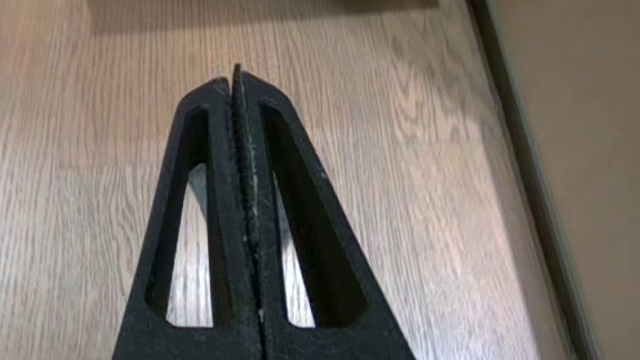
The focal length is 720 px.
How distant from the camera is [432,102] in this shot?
0.846 m

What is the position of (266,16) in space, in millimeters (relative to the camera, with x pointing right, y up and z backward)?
(-71, 204, -873)

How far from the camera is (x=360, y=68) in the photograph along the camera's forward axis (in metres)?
0.855

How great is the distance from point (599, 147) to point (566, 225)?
99mm

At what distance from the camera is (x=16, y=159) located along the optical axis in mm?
761

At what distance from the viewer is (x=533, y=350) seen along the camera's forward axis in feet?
2.437

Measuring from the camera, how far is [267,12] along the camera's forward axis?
87.5 centimetres

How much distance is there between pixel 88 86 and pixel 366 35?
0.340 metres

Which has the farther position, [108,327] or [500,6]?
[500,6]

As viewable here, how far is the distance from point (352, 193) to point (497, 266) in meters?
0.158

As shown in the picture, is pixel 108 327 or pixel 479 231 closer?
pixel 108 327

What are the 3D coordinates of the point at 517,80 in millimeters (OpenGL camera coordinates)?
(199, 107, -799)

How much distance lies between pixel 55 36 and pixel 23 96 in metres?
0.092

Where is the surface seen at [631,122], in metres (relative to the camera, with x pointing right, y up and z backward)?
(0.237, 0.047, -0.614)

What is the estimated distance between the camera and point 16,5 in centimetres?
84.8

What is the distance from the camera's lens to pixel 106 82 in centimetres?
81.3

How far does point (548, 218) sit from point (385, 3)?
1.060 ft

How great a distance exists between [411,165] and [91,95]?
37.2cm

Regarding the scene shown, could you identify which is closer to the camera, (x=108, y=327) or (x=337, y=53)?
(x=108, y=327)

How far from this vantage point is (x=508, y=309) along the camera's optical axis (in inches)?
29.79

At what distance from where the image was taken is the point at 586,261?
0.706 metres
